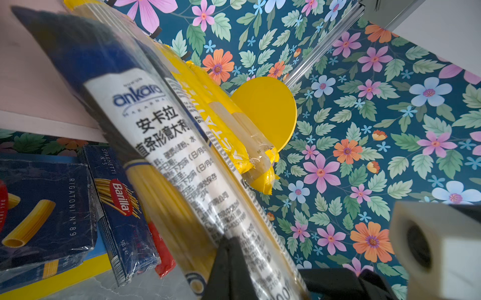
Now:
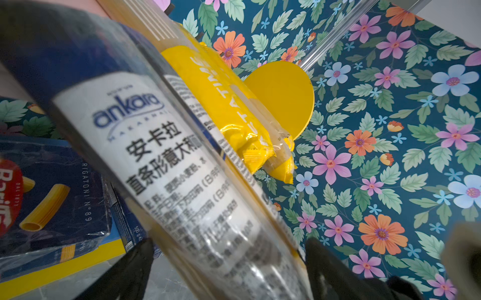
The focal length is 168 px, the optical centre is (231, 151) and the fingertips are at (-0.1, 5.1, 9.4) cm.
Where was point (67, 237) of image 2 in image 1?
[50, 253]
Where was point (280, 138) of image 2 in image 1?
[260, 151]
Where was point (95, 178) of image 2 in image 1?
[81, 193]
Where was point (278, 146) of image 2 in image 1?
[257, 159]
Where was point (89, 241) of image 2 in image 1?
[72, 256]
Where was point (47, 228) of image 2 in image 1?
[30, 244]
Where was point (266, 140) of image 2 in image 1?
[241, 154]
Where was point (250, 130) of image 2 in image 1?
[224, 146]
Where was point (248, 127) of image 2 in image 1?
[222, 143]
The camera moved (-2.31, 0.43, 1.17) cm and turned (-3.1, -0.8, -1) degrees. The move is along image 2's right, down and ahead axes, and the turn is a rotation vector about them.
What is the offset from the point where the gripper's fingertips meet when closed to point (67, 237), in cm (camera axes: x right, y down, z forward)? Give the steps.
Match in image 1: (50, 253)
Lens distortion: small
Without the rotation = (50, 253) rotated by (3.1, 0.8, 1) degrees = (59, 237)
Shift in x = 59 - 67 = -8 px, too small to triangulate
Depth by eye ~ 20.3 cm
Right of the camera ~ -19.8 cm
Down from the camera ~ 9.8 cm
From the fingertips = (right, down, depth) - fingertips = (-19.8, 9.8, 20.3) - (-0.1, 5.1, 9.4) = (-19.7, 4.7, 10.9) cm
If I closed now, would that point be between the fingertips? no
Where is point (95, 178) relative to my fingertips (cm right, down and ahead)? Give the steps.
Match in image 1: (81, 193)
Lens distortion: small
Without the rotation = (81, 193) rotated by (3.1, 0.8, 1) degrees = (86, 180)
Shift in x = 86 - 95 = -9 px, too small to triangulate
Depth by eye ~ 25.9 cm
Right of the camera ~ -20.9 cm
Down from the camera ~ 3.9 cm
From the fingertips = (right, down, depth) - fingertips = (-20.9, 3.9, 25.9) - (-0.1, 5.1, 9.4) = (-20.8, -1.2, 16.5) cm
If I closed now, would that point be between the fingertips? no
